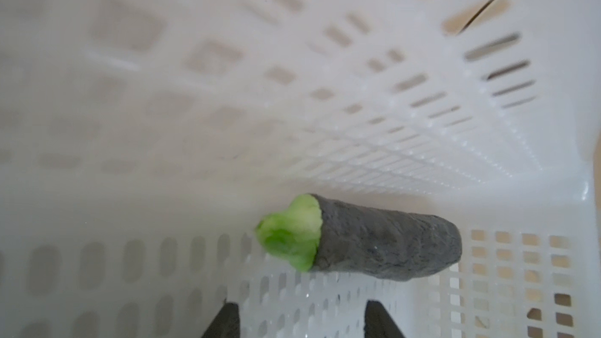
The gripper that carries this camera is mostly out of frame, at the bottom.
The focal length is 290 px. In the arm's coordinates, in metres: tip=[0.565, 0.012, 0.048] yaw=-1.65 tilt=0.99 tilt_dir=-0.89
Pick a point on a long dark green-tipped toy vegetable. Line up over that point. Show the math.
Long dark green-tipped toy vegetable: at (321, 236)
Spot straight below the gripper: (253, 302)
Error right in the picture ~ 0.009 m
Error up in the picture ~ 0.024 m
Picture right, in the arm's axes = (cos(yaw), sin(yaw)) = (cos(-1.65), sin(-1.65)) = (-0.079, -0.997)
Picture up, in the arm's axes = (-sin(yaw), cos(yaw)) = (0.997, -0.079)
Move = error right * picture right + error up * picture up = 0.009 * (-0.079, -0.997) + 0.024 * (0.997, -0.079) = (0.023, -0.011) m
New position = tip + move = (0.565, 0.012) + (0.023, -0.011) = (0.588, 0.001) m
Distance to move = sqrt(0.023**2 + (-0.011)**2) = 0.025 m
Lined up to begin with (within 0.02 m)? 0.025 >= 0.02, so no
